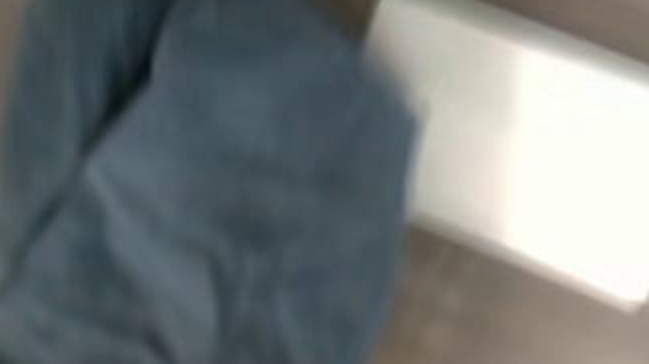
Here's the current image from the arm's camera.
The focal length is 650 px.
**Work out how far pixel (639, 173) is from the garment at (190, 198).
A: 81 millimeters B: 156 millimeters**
B

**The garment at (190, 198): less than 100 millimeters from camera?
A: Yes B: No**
B

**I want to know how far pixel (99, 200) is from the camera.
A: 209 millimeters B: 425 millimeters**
A

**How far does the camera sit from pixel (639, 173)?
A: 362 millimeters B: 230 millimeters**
B

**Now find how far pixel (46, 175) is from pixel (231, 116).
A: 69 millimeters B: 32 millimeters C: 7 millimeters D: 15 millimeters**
A

